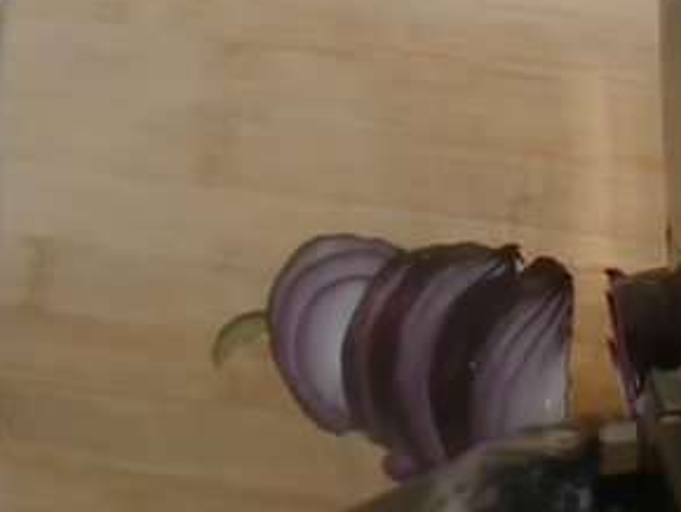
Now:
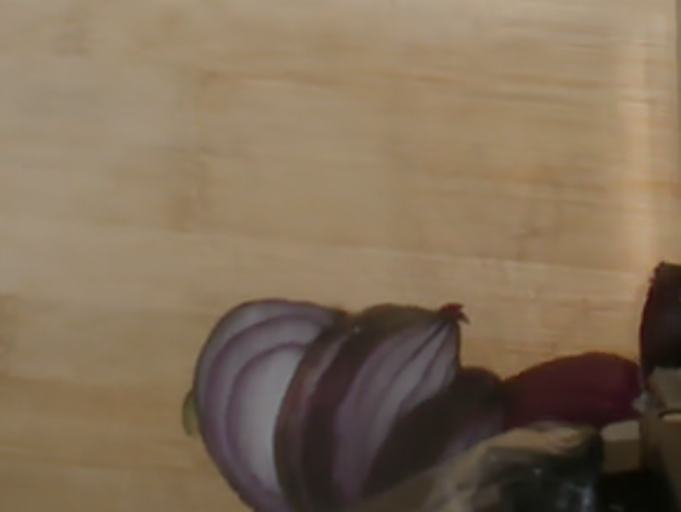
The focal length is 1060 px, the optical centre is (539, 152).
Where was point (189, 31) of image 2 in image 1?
[219, 5]
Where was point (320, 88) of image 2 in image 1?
[336, 60]
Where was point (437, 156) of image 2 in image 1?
[441, 126]
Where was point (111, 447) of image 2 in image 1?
[137, 378]
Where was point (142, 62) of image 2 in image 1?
[175, 31]
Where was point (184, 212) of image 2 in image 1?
[209, 169]
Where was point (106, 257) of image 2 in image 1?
[138, 206]
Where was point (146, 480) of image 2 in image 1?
[168, 409]
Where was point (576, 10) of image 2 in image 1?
out of view
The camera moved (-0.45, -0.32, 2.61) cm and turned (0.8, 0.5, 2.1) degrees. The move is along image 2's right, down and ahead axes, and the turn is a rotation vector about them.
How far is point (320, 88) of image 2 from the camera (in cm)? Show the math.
In image 1: (336, 60)
Lens distortion: small
With the camera's turn undone = (336, 60) rotated by (-0.8, -0.5, -2.1) degrees = (324, 82)
Parallax in y = 82 - 88 = -6 px, too small to triangulate
Depth: about 26.4 cm
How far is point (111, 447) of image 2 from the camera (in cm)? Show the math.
In image 1: (137, 378)
Lens distortion: small
With the camera's turn undone = (137, 378) rotated by (-0.8, -0.5, -2.1) degrees = (134, 409)
Parallax in y = 409 - 447 = -38 px
Pixels from centre = 409 - 152 = 257 px
Depth = (focal length * move down - pixels from centre * move ahead) / parallax = (1060 * (-0.32) - 257 * 2.61) / (-38) = (-339.2 - 670.77) / (-38) = -1009.97 / (-38) = 26.6 cm
